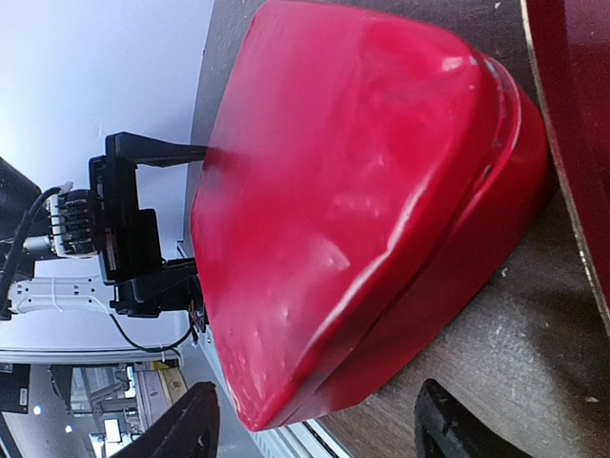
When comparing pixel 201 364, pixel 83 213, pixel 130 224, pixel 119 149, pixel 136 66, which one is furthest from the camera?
pixel 136 66

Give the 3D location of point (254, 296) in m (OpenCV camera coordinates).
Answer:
(-0.022, 0.028, 0.129)

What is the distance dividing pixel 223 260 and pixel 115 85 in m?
0.65

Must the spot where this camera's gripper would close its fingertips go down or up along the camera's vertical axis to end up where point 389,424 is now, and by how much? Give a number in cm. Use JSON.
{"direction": "down", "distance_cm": 6.1}

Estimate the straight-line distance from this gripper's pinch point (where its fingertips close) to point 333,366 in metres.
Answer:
0.01

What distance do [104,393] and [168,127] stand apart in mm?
1165

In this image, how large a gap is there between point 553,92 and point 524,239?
0.06 meters

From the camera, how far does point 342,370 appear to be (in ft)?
0.34

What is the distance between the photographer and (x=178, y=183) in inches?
27.41

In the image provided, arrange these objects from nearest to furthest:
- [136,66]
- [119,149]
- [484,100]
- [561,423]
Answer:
[484,100]
[561,423]
[119,149]
[136,66]

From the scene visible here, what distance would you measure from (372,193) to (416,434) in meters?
0.08

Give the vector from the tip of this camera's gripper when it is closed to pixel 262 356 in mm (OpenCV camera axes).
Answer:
(-20, -4, 27)

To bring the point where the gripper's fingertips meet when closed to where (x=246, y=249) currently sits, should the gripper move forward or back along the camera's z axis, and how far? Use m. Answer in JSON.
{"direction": "forward", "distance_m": 0.050}

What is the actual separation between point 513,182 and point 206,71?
636 millimetres

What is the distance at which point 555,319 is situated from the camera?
0.09 m

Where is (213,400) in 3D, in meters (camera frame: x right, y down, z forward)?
(-0.031, 0.056, 0.092)

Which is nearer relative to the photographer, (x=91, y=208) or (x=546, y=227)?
(x=546, y=227)

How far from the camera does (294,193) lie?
11.0 cm

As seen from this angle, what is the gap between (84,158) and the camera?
1.886 feet

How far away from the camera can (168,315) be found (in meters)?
0.75

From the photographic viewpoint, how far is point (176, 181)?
0.69m

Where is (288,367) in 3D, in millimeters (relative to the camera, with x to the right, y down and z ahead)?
(-7, 47, 101)

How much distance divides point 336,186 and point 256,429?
0.364ft

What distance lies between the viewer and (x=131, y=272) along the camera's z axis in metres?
0.24

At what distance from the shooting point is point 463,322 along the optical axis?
12.8 centimetres

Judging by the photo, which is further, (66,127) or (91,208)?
(66,127)
